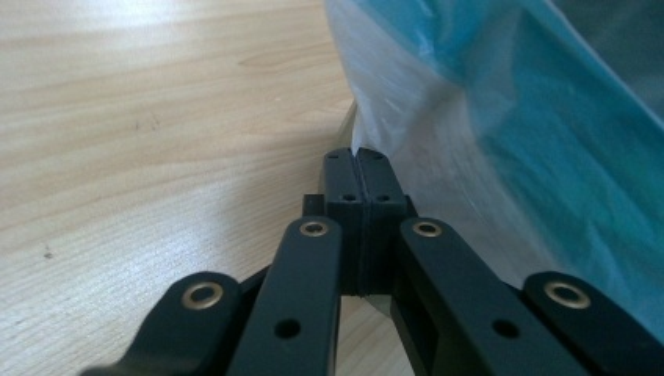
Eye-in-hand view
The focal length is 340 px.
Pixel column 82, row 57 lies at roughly 20.1 cm from the camera.
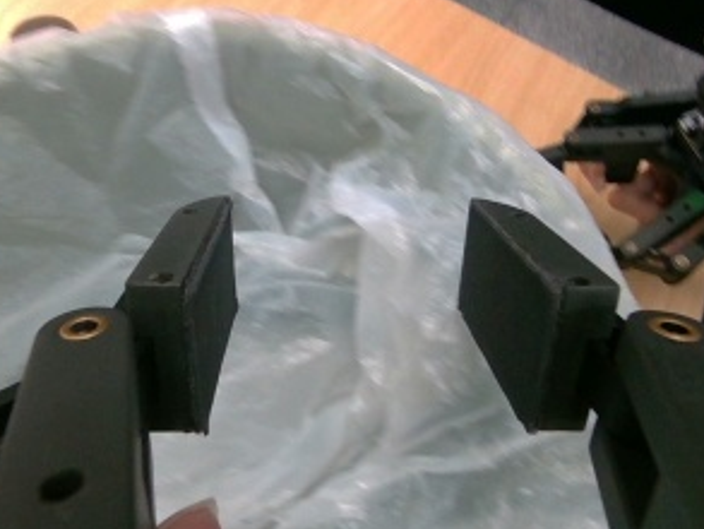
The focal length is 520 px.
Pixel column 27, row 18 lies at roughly 37.7 cm from the camera.
